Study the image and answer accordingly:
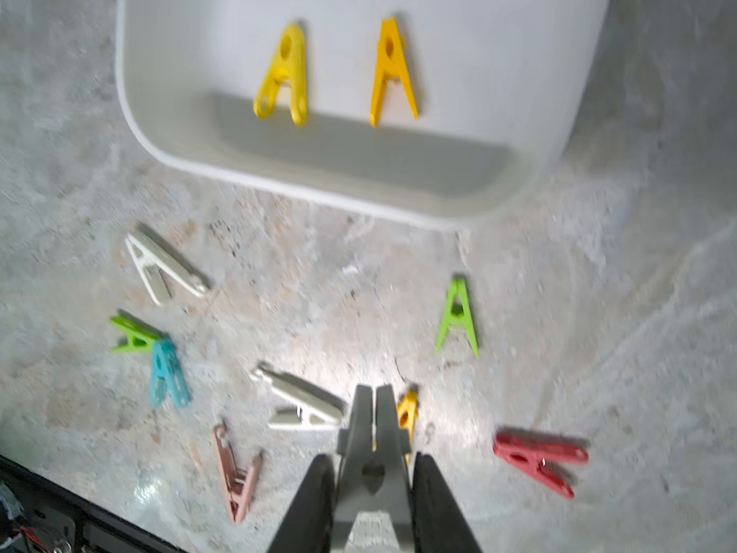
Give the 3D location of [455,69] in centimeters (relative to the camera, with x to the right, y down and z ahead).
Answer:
(5.4, -11.9, 21.7)

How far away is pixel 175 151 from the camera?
0.674 feet

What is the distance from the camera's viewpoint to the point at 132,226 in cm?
28.6

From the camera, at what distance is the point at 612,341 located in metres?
0.22

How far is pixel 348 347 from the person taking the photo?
26.0cm

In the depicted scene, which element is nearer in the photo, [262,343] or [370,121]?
[370,121]

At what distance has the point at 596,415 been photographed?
0.23m

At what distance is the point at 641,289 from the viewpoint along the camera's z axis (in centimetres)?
21.3

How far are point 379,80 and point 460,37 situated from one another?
0.05 m

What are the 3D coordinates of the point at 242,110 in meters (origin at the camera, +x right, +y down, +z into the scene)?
(-0.090, -0.111, 0.249)

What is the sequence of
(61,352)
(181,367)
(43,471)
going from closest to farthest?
1. (181,367)
2. (61,352)
3. (43,471)

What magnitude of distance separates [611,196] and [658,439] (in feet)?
0.48

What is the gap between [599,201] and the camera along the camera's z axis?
8.31 inches

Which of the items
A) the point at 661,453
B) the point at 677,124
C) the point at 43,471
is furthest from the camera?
the point at 43,471

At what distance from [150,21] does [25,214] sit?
22.0 cm

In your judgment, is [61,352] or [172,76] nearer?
[172,76]

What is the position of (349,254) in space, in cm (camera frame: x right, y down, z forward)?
(-1.3, -1.5, 25.0)

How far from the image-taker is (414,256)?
24.0 cm

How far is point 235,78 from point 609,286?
280 mm

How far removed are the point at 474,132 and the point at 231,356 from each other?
9.32 inches

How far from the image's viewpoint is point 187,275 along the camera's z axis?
10.96 inches

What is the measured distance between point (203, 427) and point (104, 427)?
0.11 metres

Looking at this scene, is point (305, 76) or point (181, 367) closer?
point (305, 76)
